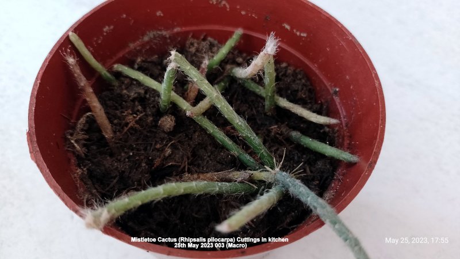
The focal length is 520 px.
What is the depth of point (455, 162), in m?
0.143
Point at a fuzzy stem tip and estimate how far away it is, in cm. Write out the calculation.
Pixel: (159, 194)
Opposite edges: (85, 214), (252, 185)
Span in the image = sqrt((252 - 85)^2 + (214 - 185)^2) = 169 px
True span ≈ 3.0 cm
Depth = focal length * true span / span in the image = 520 * 3.0 / 169 = 9.2 cm
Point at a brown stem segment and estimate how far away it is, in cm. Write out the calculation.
Pixel: (90, 98)
Opposite edges: (67, 54), (111, 144)
Span in the image = sqrt((111 - 67)^2 + (144 - 54)^2) = 100 px
True span ≈ 2.2 cm
Depth = focal length * true span / span in the image = 520 * 2.2 / 100 = 11.4 cm
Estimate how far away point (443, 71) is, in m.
0.155
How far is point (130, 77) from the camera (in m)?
0.122
